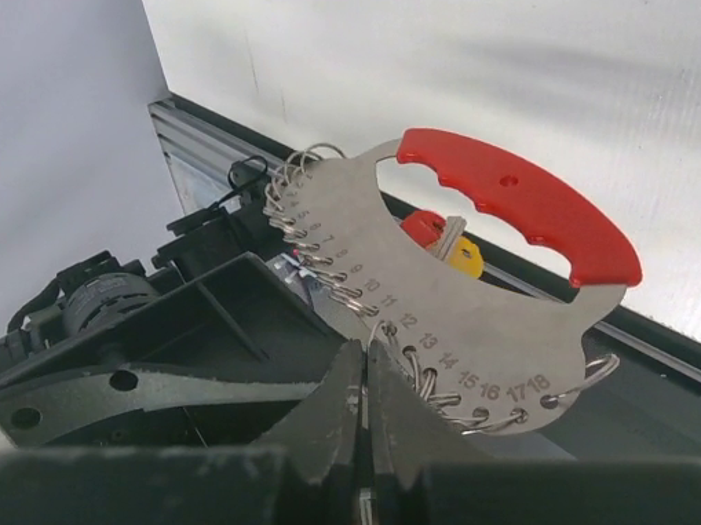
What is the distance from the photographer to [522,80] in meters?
0.314

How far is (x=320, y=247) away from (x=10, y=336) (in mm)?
175

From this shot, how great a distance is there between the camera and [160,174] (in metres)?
0.830

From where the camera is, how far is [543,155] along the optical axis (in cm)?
32.7

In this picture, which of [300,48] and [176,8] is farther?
[176,8]

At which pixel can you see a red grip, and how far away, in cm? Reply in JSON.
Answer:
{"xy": [522, 208], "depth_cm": 18.4}

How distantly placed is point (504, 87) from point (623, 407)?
0.234 meters

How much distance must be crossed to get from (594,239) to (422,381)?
73mm

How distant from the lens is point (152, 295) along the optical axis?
25.6 cm

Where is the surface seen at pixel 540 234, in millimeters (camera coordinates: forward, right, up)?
(177, 63, 9)

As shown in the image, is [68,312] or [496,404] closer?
[496,404]

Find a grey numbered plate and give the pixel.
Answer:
(384, 243)

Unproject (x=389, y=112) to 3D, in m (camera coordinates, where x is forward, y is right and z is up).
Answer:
(0.413, 0.030, 0.114)

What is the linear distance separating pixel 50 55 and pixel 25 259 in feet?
0.883

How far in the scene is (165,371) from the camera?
181 millimetres

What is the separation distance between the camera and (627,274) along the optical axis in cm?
16.3

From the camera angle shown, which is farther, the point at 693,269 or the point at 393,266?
the point at 693,269

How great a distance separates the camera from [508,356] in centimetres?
15.8

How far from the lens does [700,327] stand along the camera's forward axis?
0.984 ft
